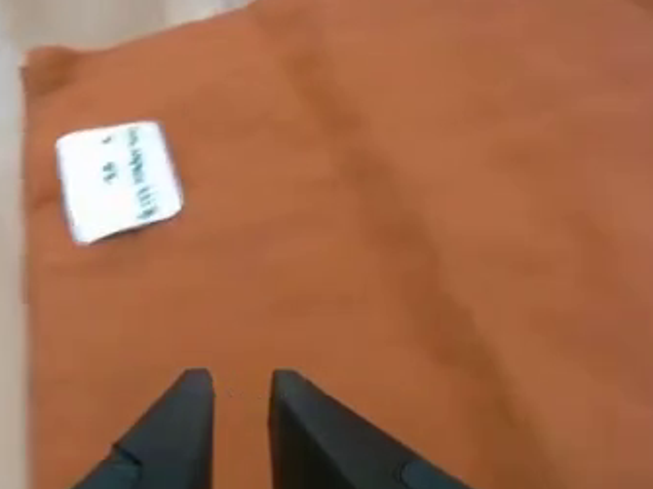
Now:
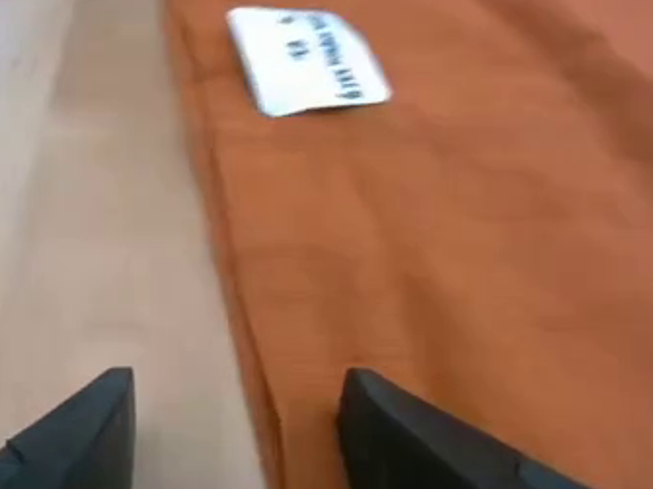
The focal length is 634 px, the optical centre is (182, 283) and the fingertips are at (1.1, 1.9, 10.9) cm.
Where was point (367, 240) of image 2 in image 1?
[146, 359]
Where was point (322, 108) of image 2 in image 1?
[123, 230]
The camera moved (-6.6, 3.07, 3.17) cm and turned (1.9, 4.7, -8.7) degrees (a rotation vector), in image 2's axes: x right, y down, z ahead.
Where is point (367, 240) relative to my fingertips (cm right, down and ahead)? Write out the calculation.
Same point in image 1: (146, 359)
Lens distortion: small
With the camera's turn undone = (146, 359) rotated by (-1.9, -4.7, 8.7) degrees = (80, 371)
Parallax in x = 80 - 367 = -287 px
Pixels from centre = 80 - 182 = -102 px
Depth = (focal length * move right - pixels from centre * move ahead) / parallax = (634 * (-6.6) - (-102) * 3.17) / (-287) = (-4184.4 - (-323.34)) / (-287) = -3861.06 / (-287) = 13.5 cm
Right of the camera = (x - centre x) * depth / focal length = (367 - 182) * 13.5 / 634 = 3.9 cm
Down from the camera = (y - centre y) * depth / focal length = (240 - 283) * 13.5 / 634 = -0.9 cm
Offset = (right, down, depth) - fingertips = (3.9, -0.9, 13.5) - (1.1, 1.9, 10.9) = (2.8, -2.8, 2.6) cm
Would the fingertips close on that exact spot? no
